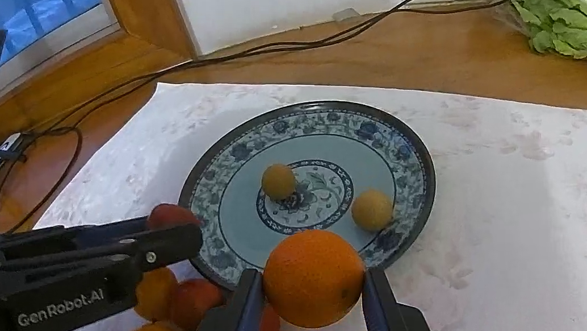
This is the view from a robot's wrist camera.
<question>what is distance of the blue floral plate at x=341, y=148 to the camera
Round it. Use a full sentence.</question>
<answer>The picture puts the blue floral plate at x=341, y=148 at a depth of 10 inches.</answer>
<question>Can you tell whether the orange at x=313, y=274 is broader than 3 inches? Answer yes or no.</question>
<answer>no</answer>
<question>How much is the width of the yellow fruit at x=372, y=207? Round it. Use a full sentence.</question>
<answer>The real width of the yellow fruit at x=372, y=207 is roughly 1 inch.</answer>
